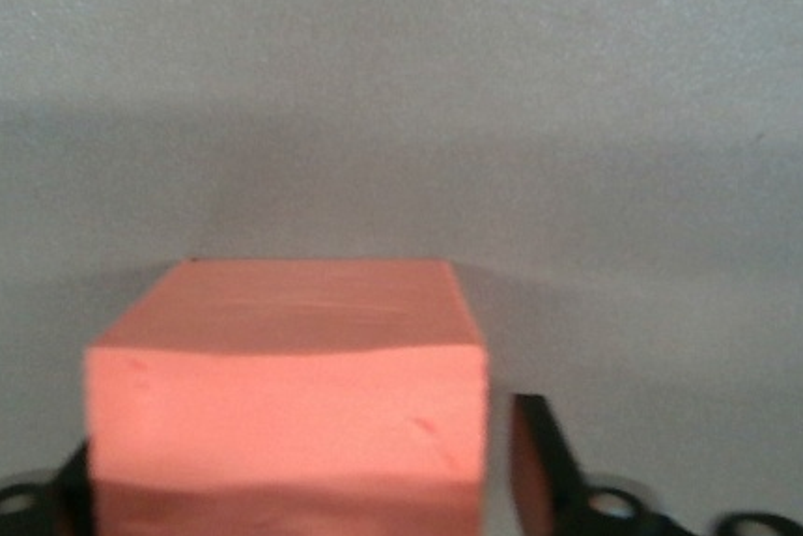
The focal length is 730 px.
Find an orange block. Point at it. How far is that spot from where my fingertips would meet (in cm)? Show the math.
Where the fingertips would meet: at (333, 446), depth: about 16.4 cm
Orange block: at (288, 408), depth: about 10.8 cm
Forward = object depth - fingertip depth = 10.8 - 16.4 = -5.6 cm
Right of the fingertips: about -0.3 cm
Down from the fingertips: about -2.7 cm
Distance = sqrt(forward^2 + right^2 + down^2) = sqrt((-5.6)^2 + (-0.3)^2 + (-2.7)^2) = 6.2 cm
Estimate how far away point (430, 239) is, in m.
0.16
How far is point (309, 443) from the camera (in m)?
0.11
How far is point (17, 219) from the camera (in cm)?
16.2
